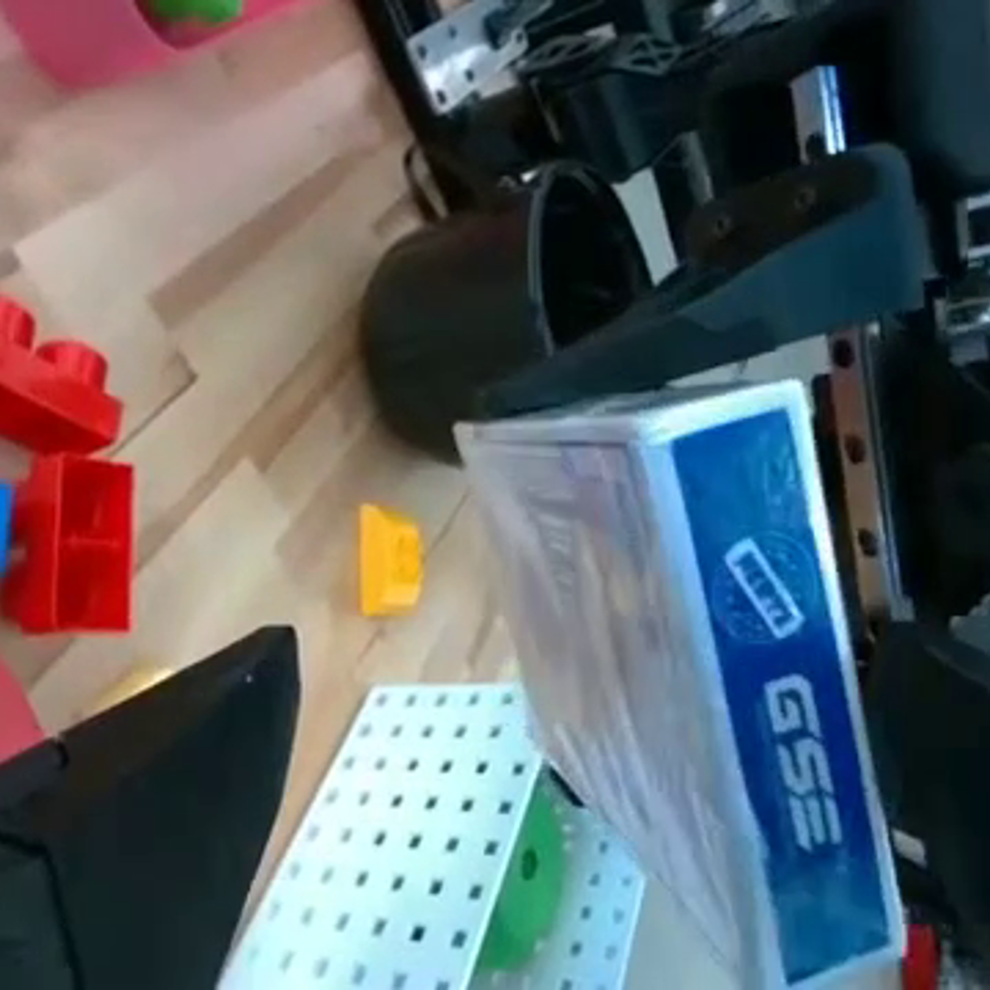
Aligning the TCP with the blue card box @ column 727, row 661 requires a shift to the right.
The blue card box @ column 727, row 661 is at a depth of 93 millimeters.
